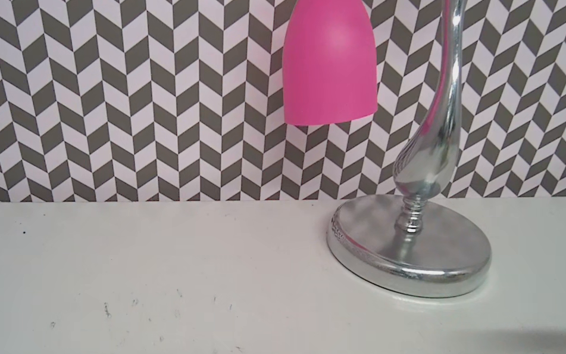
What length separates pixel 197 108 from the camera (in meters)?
0.453

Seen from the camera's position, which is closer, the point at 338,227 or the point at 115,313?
the point at 115,313

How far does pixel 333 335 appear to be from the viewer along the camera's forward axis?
311 mm

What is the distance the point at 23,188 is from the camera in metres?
0.424

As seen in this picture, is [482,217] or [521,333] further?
[482,217]

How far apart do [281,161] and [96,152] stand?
218 millimetres

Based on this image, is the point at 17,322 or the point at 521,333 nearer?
the point at 17,322

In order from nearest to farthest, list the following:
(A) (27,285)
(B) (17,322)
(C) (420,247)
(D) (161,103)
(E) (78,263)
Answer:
(B) (17,322)
(A) (27,285)
(E) (78,263)
(C) (420,247)
(D) (161,103)

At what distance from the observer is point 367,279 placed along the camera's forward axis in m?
0.370

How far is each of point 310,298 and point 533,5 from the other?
15.08 inches

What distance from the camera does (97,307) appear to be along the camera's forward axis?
11.60 inches

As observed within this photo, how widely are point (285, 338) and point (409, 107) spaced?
0.313 metres

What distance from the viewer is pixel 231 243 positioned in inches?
15.73

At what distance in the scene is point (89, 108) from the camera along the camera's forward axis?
417mm

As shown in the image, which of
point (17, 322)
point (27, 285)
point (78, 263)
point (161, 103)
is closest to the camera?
point (17, 322)

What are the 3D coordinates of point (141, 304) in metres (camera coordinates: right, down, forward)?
(-0.116, 0.099, 0.306)

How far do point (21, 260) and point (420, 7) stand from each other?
0.467m

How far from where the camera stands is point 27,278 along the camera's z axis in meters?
0.310

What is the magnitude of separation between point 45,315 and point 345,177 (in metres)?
0.369

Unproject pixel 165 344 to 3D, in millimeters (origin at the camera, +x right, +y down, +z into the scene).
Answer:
(-86, 117, 273)

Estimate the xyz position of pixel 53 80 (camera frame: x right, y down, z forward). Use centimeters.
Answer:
(-24.0, -9.5, 39.6)

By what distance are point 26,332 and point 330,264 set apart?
271 millimetres

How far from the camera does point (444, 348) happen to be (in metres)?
0.316
